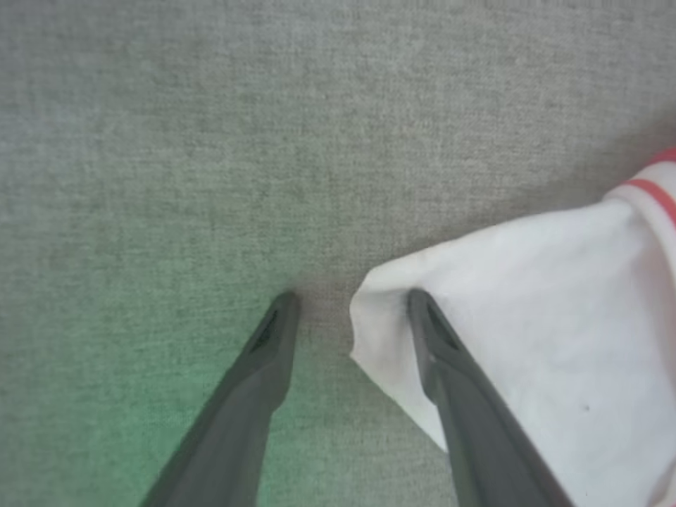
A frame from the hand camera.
Find the distance between the spot at pixel [365, 202] and the white sleeve at [544, 317]. Measure in inches.
about 2.4 inches
What is the depth value of the spot at pixel [365, 202] in inches?
about 3.6 inches
distance from the spot at pixel [560, 329] to the spot at pixel [554, 82] in inches?
about 2.8 inches
How far back from the lens is the spot at pixel [554, 82] in inches?
about 3.6 inches
What's the distance from my viewpoint to the white sleeve at [544, 317] in inches?
about 3.8 inches
